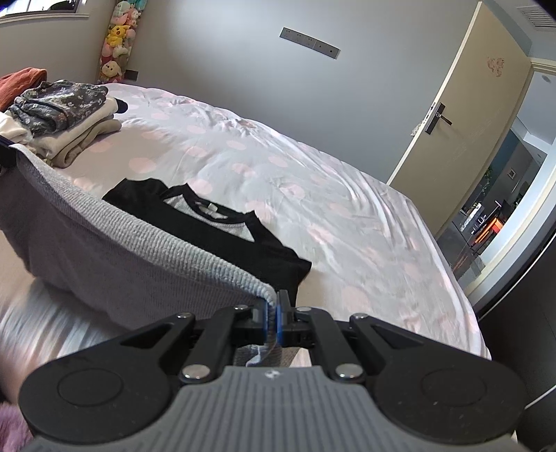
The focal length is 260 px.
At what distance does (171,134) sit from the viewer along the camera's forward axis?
2.327 feet

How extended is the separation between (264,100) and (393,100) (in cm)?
93.2

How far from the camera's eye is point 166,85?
1.697 meters

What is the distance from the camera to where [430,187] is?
171.7 centimetres

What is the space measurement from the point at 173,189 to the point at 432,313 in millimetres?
654

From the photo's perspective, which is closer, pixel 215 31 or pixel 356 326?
pixel 356 326

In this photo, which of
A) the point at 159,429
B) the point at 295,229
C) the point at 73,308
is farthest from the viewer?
the point at 295,229

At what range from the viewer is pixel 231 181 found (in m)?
0.628

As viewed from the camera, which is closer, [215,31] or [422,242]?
[422,242]

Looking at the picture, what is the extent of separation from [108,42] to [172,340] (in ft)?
7.605

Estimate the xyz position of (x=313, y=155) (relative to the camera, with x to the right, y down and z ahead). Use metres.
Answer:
(0.165, -0.327, 1.047)

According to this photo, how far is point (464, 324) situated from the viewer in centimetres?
53.8

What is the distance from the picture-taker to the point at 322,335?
76 mm

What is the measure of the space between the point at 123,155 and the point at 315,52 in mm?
1561

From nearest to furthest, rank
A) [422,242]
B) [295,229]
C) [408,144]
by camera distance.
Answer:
[295,229] < [422,242] < [408,144]

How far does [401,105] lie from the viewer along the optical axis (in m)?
1.518

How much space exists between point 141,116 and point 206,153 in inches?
12.03

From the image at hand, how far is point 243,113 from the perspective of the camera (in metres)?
1.770

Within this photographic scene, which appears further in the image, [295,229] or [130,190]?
[295,229]

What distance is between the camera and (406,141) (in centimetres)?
163.2

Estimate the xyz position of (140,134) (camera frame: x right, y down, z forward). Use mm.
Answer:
(-385, -290, 644)

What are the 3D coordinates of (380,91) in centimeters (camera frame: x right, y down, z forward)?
(74.2, -99.2, 151.3)

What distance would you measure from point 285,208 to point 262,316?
532 mm
